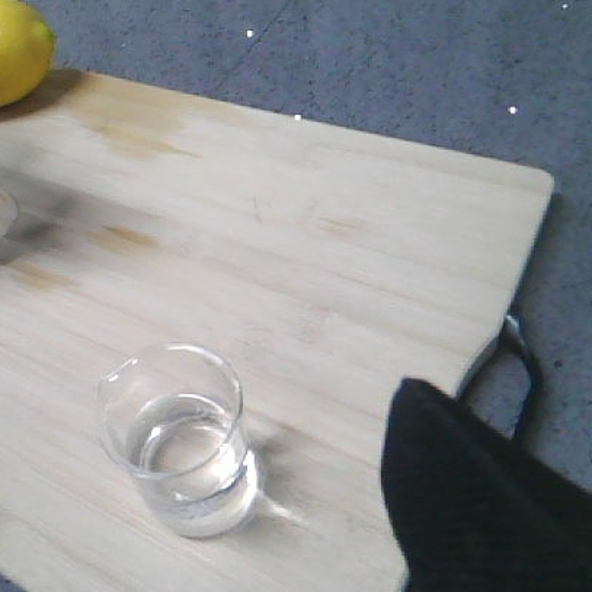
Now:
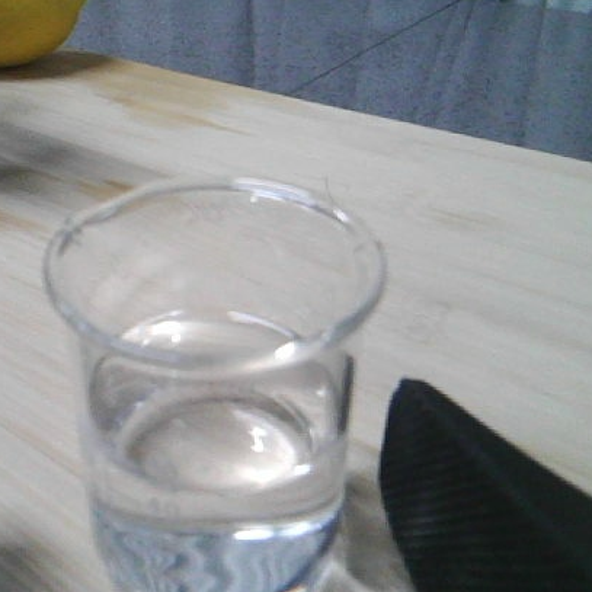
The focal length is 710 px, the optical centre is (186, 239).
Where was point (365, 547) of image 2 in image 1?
[273, 480]
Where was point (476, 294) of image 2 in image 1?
[344, 298]
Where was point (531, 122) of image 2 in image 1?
[420, 76]
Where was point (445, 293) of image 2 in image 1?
[326, 299]
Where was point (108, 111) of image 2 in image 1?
[94, 146]
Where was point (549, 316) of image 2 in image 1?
[384, 309]
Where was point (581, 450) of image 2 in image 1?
[384, 406]
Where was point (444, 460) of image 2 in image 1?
on the gripper
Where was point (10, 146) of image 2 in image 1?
[33, 200]
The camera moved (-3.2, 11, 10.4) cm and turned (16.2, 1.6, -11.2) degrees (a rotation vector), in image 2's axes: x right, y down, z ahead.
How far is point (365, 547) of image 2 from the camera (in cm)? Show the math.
Same point in image 1: (273, 480)
Lens distortion: small
Corrected for the turn = (273, 480) rotated by (-16.2, -1.6, 11.2) degrees = (187, 746)
Parallax in y = 746 - 547 = 199 px
Pixels from centre = 746 - 239 = 507 px
Depth = (focal length * move down - pixels from centre * move ahead) / parallax = (710 * 11 - 507 * 10.4) / 199 = (7810 - 5272.8) / 199 = 2537.2 / 199 = 12.7 cm
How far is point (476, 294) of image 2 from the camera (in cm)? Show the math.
Same point in image 1: (344, 298)
Lens distortion: small
Corrected for the turn = (344, 298) rotated by (-16.2, -1.6, 11.2) degrees = (298, 539)
Parallax in y = 539 - 294 = 245 px
Pixels from centre = 539 - 239 = 300 px
Depth = (focal length * move down - pixels from centre * move ahead) / parallax = (710 * 11 - 300 * 10.4) / 245 = (7810 - 3120) / 245 = 4690 / 245 = 19.1 cm
